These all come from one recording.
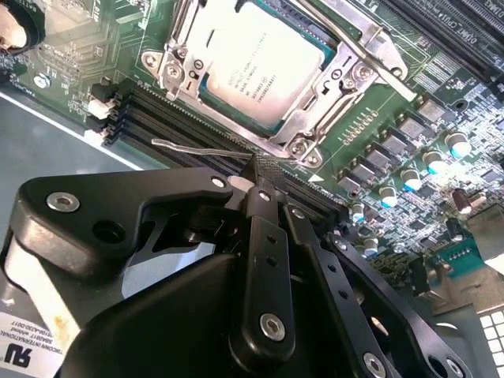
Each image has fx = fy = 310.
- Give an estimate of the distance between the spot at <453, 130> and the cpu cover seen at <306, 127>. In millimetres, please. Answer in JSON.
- {"value_mm": 65}
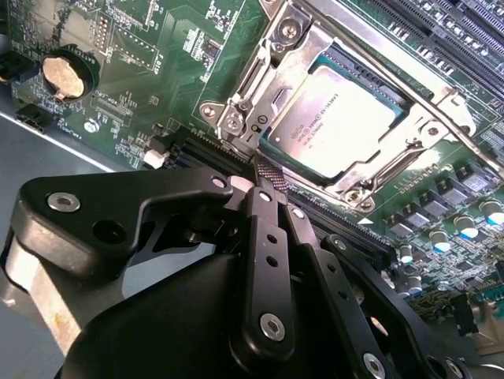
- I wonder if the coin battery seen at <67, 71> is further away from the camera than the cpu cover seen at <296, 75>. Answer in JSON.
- {"value": true}
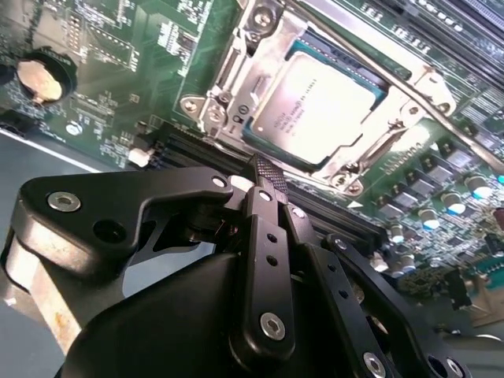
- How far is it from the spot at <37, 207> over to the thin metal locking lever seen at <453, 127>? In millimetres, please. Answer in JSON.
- {"value_mm": 150}
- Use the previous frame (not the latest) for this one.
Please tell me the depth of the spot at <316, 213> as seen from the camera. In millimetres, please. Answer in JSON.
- {"value_mm": 176}
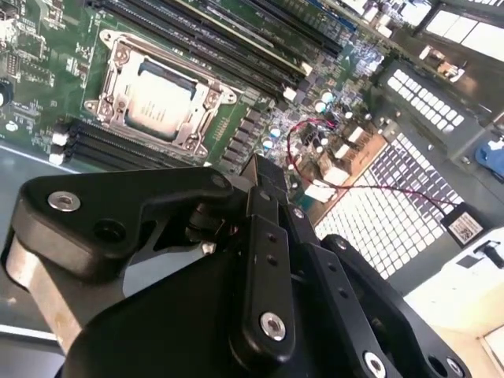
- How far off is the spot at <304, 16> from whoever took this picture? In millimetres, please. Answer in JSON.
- {"value_mm": 210}
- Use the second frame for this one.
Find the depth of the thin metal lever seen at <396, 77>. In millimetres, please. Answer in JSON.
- {"value_mm": 117}
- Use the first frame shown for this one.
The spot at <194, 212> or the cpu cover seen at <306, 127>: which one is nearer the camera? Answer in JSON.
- {"value": "spot at <194, 212>"}
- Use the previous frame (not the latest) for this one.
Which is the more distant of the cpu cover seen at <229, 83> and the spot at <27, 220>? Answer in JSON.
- {"value": "cpu cover seen at <229, 83>"}
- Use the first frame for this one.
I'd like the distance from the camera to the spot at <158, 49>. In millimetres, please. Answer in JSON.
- {"value_mm": 143}
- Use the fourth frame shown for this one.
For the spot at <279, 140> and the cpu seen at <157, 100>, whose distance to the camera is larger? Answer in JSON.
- {"value": "spot at <279, 140>"}
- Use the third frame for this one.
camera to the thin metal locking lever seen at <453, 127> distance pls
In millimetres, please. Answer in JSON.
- {"value_mm": 131}
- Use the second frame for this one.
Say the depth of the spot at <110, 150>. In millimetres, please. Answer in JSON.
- {"value_mm": 177}
